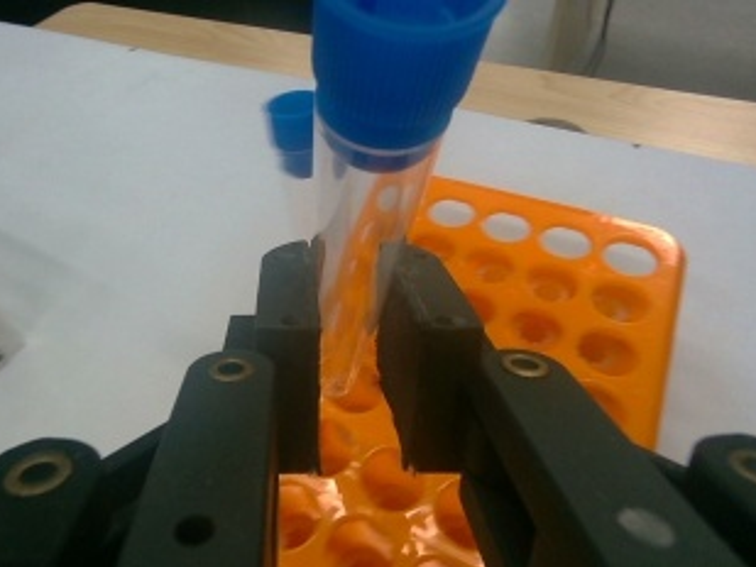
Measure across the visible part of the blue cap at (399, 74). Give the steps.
Physical size ≈ 1.6 cm
Endpoints: (316, 74), (470, 74)
Size in the image = 470 - 316 = 154 px
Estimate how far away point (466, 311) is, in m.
0.081
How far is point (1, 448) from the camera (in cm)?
22.8
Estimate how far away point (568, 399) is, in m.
0.067
